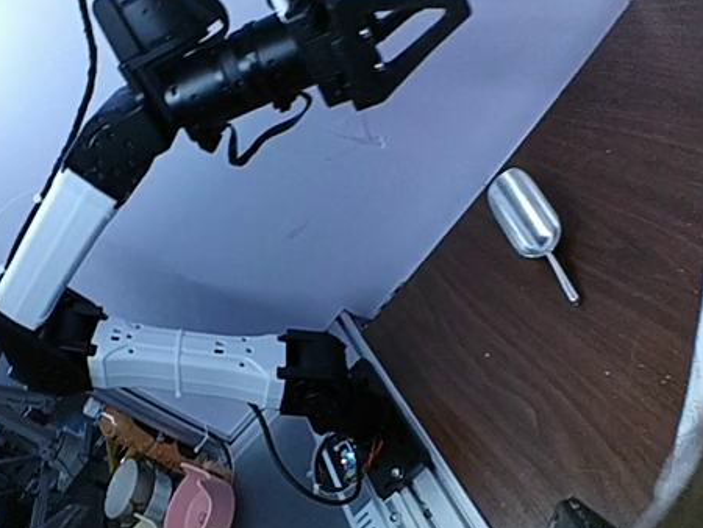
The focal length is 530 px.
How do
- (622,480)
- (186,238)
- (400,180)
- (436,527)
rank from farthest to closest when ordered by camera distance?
1. (400,180)
2. (186,238)
3. (436,527)
4. (622,480)

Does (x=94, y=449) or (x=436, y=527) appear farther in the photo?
(x=94, y=449)

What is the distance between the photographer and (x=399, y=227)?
750 mm

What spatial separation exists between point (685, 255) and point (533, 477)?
0.239 metres

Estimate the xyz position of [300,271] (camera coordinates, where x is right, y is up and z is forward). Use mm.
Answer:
(-71, -10, 738)

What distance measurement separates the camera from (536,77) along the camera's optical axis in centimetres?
72.5

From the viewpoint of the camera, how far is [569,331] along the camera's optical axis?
0.477 meters

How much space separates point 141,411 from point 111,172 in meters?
0.485

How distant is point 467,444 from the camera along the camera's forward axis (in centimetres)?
48.8

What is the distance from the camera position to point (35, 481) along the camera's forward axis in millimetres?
3300

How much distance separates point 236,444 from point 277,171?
1.372 ft

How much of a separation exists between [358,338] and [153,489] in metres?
0.446

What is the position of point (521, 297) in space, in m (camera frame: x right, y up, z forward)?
(0.182, -0.036, 0.550)

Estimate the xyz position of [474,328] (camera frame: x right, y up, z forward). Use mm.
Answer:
(136, -71, 575)

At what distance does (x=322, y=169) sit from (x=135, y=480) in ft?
1.950

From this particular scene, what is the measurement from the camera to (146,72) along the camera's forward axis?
320 mm

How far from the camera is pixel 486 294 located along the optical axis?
1.932 feet

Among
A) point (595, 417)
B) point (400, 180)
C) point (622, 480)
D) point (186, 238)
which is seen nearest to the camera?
point (622, 480)

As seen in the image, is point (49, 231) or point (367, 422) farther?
point (367, 422)

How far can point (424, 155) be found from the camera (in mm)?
721

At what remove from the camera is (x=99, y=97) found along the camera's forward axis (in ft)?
1.774

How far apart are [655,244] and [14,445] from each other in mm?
4231

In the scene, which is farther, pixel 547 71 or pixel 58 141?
pixel 547 71
